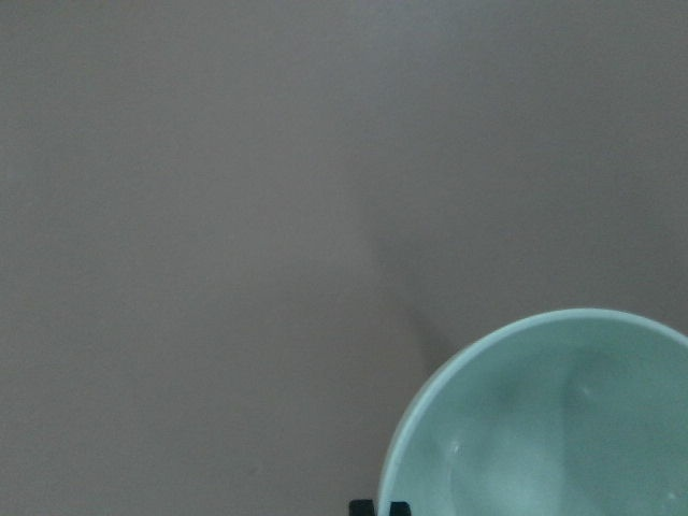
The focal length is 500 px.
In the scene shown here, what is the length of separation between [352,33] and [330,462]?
22.2cm

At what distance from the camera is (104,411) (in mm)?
226

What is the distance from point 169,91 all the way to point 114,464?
17.9 centimetres

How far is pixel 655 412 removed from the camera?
0.187m

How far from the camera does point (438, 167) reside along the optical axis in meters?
0.269

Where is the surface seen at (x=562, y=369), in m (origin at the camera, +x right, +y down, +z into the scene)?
(0.085, 0.042, 0.194)

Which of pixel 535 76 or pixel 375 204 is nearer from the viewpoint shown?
pixel 375 204

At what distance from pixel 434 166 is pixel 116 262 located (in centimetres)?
16.8

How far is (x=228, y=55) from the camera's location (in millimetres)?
259

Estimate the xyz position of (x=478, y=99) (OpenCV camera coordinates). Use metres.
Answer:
(0.075, -0.090, 0.278)

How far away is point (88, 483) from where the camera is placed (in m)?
0.221

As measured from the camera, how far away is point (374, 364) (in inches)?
9.78

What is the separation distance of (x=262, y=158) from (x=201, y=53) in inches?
2.50

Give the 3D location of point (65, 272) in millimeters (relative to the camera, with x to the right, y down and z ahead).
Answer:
(-130, 5, 232)

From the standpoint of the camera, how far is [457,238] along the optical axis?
0.869ft

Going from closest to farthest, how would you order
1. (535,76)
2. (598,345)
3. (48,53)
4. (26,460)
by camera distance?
(598,345)
(26,460)
(48,53)
(535,76)

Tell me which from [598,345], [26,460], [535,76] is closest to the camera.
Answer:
[598,345]

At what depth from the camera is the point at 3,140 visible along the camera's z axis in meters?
0.236

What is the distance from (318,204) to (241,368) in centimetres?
8.9

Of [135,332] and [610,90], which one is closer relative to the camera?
[135,332]

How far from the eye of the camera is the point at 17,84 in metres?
0.240

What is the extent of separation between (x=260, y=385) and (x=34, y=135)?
0.161 m

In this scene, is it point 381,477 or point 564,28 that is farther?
point 564,28
